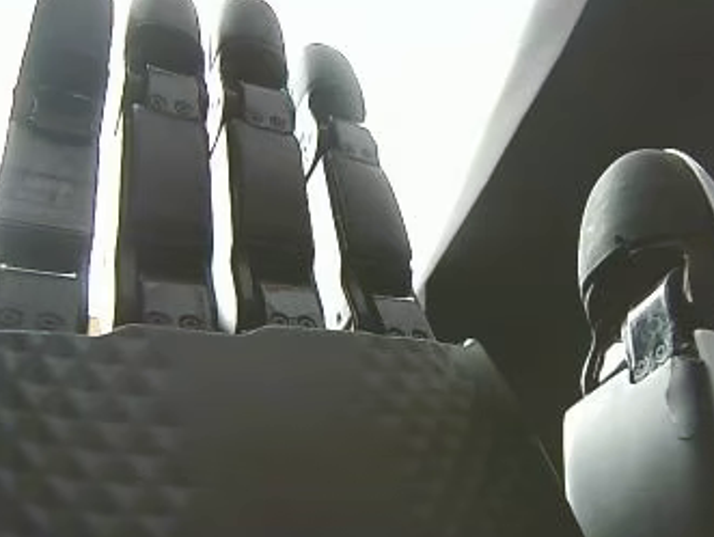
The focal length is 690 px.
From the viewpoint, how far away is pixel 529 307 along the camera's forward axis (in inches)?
32.68

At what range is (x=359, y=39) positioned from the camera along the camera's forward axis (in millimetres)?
538

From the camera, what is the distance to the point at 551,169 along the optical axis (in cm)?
74.0

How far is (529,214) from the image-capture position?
0.76 meters

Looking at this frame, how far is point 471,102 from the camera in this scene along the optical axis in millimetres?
638
